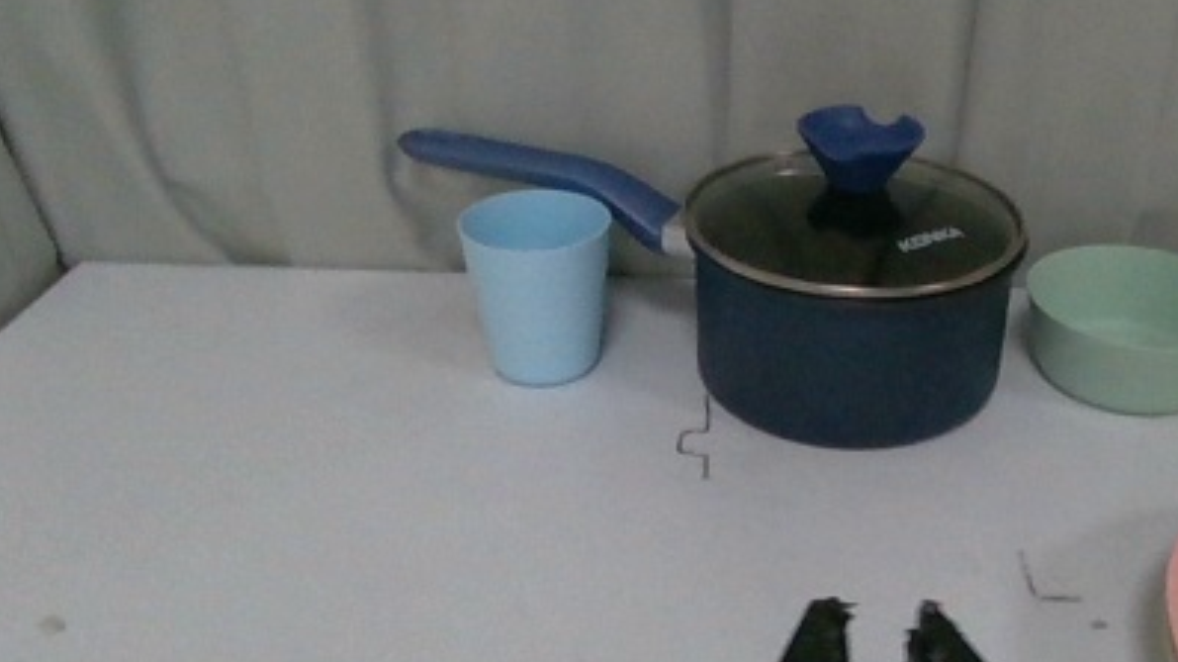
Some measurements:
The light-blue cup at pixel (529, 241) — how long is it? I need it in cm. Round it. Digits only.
10

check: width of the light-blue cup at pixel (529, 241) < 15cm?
yep

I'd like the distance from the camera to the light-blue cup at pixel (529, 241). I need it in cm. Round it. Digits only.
63

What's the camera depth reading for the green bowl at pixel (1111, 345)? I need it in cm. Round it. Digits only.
58

